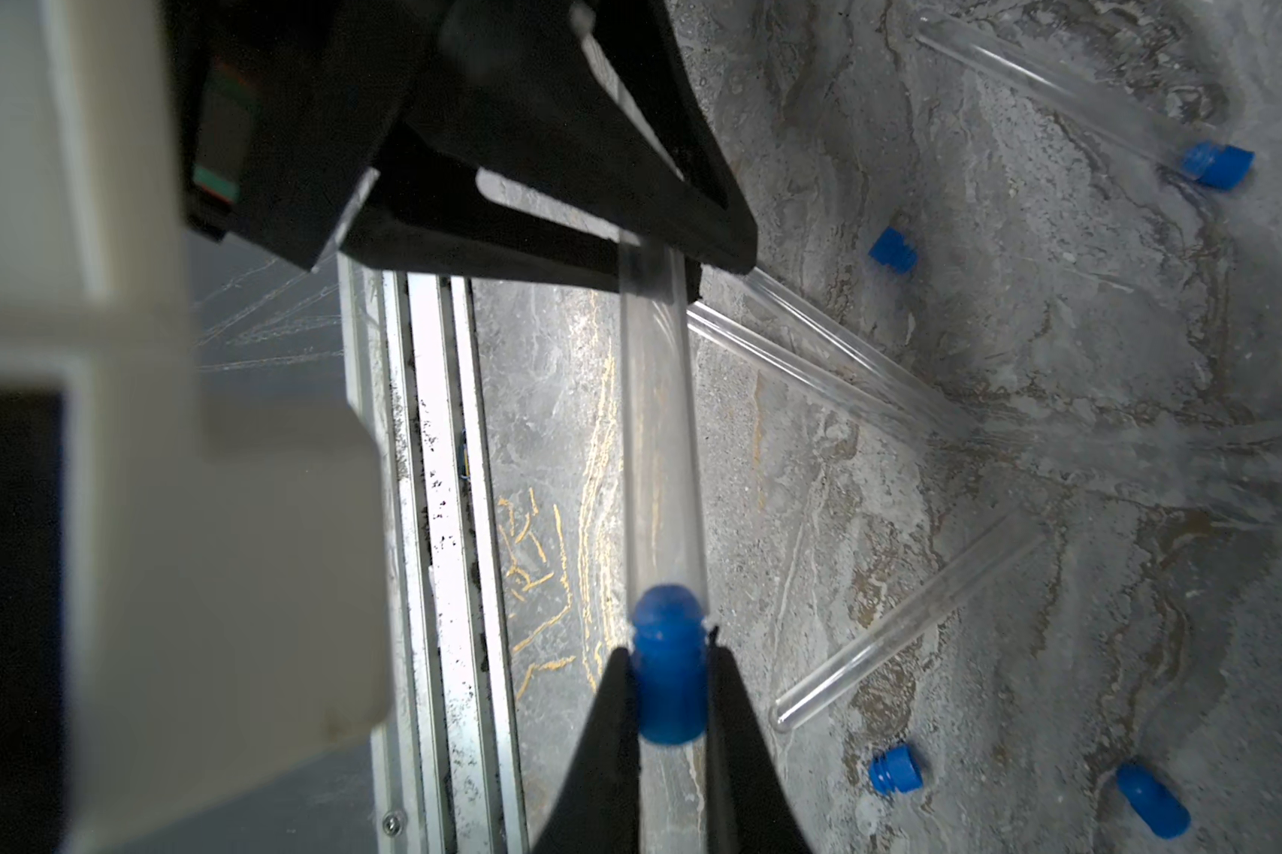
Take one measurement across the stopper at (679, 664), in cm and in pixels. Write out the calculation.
Physical size ≈ 1.3 cm
Opposite edges: (634, 665), (707, 664)
Size in pixels = √((707 - 634)² + (665 - 664)²) = 73 px
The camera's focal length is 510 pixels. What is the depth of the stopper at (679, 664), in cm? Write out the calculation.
Depth = focal length · physical size / size in pixels = 510 · 1.3 / 73 = 9.1 cm
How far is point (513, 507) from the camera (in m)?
0.284
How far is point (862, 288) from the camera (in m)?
0.260
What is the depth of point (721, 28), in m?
0.287
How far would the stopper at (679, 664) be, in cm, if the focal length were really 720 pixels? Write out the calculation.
Depth = focal length · physical size / size in pixels = 720 · 1.3 / 73 = 12.8 cm
